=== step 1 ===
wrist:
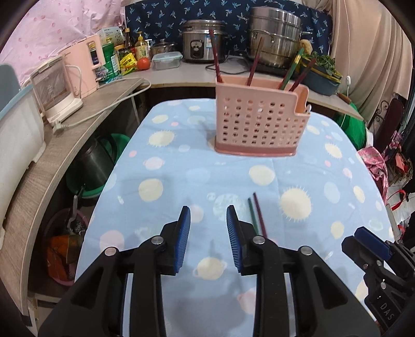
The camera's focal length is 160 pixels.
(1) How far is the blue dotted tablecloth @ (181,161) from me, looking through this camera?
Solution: Approx. 31.2 cm.
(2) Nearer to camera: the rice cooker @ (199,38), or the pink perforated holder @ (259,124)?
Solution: The pink perforated holder.
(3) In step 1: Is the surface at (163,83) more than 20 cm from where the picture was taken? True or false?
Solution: True.
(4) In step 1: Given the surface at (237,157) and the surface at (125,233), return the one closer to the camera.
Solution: The surface at (125,233).
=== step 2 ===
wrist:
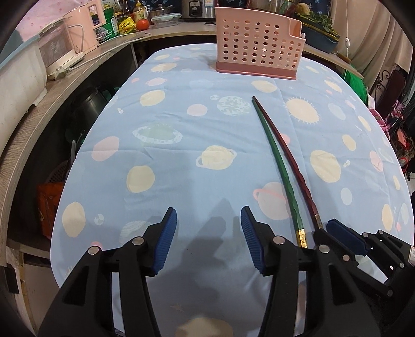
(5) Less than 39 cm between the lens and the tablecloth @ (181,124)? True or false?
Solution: True.
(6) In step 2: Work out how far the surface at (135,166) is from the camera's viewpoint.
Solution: Approx. 17.4 cm.
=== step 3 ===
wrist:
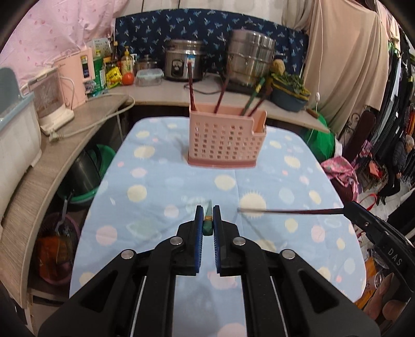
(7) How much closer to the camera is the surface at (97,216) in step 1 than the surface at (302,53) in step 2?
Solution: 22.9 cm.
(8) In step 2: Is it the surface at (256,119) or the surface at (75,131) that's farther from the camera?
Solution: The surface at (75,131).
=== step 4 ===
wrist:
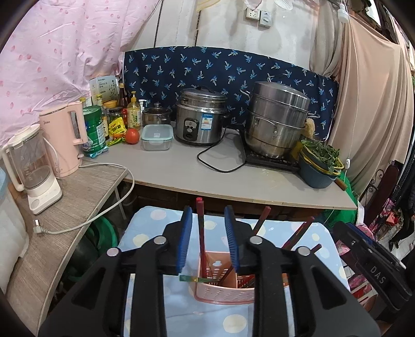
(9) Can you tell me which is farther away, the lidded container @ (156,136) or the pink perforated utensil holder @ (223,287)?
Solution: The lidded container.
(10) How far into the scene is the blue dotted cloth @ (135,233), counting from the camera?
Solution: Approx. 38.3 cm.
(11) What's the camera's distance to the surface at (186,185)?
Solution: Approx. 52.6 cm.
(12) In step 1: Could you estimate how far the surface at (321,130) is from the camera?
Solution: Approx. 39.9 cm.
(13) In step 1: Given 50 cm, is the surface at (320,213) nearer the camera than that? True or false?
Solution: True.
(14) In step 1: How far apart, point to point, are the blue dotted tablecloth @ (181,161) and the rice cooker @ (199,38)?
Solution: Approx. 68.7 cm.
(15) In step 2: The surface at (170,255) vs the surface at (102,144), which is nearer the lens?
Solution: The surface at (170,255).
